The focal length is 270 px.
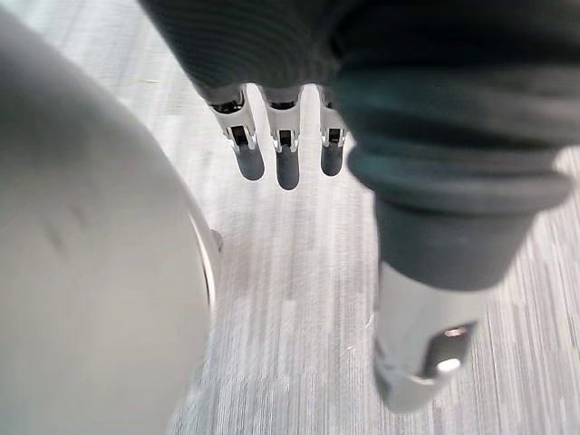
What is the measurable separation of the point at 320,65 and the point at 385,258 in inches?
1.96

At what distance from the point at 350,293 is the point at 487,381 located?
1.808ft

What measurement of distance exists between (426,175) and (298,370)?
59.0cm

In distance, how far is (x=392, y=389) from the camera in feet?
0.391

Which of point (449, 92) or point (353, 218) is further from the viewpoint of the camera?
point (353, 218)

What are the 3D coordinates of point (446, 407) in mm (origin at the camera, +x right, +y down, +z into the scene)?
(390, 476, 715)

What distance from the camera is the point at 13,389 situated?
0.156m

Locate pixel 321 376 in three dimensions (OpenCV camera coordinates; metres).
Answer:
(0.050, 0.318, 0.576)

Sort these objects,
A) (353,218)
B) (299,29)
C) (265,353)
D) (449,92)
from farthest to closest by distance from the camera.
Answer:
(353,218)
(265,353)
(299,29)
(449,92)

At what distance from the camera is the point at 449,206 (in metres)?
0.050

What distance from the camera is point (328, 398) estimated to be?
22.51 inches

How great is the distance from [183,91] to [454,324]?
0.650 m

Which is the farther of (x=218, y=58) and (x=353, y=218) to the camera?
(x=353, y=218)

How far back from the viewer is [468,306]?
0.262 ft

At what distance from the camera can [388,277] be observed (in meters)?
0.088

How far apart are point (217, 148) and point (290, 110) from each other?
0.520 meters

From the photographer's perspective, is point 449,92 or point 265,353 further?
point 265,353

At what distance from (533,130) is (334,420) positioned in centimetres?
67.2

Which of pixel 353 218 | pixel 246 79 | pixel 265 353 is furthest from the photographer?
pixel 353 218

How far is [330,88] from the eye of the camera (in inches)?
2.53

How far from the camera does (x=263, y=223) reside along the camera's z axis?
59.0 cm

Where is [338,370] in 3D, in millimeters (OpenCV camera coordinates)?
(89, 315, 596)

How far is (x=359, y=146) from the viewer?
57mm
